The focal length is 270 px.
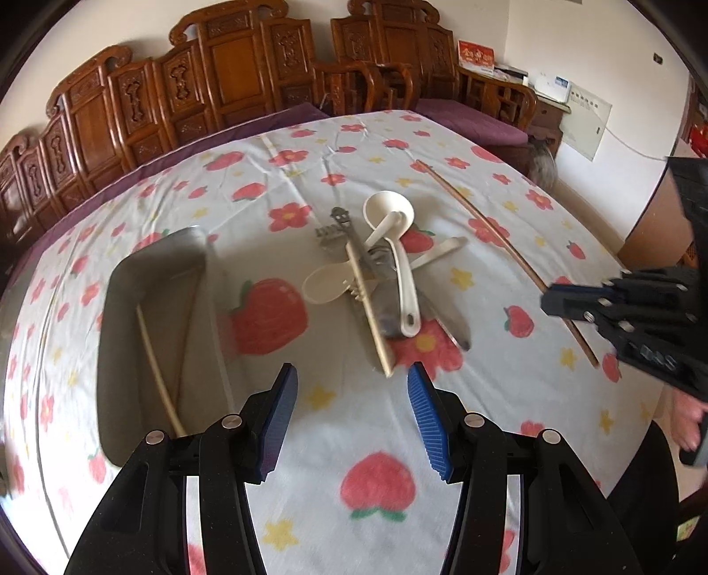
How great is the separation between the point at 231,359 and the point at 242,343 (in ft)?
0.140

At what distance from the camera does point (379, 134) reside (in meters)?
0.469

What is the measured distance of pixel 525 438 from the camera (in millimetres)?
69

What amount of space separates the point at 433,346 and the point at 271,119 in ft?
3.504

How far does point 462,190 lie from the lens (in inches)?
13.63

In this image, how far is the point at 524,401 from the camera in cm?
17.9

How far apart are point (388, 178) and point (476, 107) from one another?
1251mm

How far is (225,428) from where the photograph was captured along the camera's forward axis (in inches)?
2.80

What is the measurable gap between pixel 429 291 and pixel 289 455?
18.1cm

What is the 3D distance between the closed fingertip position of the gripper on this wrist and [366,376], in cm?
7.2

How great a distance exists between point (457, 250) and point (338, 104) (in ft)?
2.841

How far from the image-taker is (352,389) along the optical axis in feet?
0.631

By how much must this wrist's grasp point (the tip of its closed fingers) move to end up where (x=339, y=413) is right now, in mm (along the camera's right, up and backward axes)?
(-10, -45, -52)

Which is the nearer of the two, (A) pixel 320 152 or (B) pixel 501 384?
(B) pixel 501 384

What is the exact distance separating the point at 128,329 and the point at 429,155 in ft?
1.651

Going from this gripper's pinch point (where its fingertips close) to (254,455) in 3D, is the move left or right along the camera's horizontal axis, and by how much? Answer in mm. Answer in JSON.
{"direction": "left", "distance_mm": 29}

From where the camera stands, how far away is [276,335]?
21.9 centimetres

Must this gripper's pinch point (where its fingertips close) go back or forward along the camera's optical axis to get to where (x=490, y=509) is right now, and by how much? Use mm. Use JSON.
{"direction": "back", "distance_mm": 88}

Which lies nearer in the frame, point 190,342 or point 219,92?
point 190,342

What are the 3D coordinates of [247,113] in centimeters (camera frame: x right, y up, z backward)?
(-45.3, 80.2, -89.6)

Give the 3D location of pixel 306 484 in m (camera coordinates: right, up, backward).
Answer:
(-0.032, -0.124, -0.152)

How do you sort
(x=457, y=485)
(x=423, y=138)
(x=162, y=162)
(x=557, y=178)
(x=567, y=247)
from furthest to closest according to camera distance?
(x=557, y=178) > (x=162, y=162) > (x=423, y=138) > (x=567, y=247) > (x=457, y=485)

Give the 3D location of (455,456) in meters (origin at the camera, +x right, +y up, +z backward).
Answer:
(0.030, -0.045, -0.066)

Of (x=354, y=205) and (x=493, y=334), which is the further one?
(x=354, y=205)

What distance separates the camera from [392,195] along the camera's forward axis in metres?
0.292

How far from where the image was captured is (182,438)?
2.72 inches

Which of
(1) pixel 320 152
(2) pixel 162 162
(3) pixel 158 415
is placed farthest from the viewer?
(2) pixel 162 162
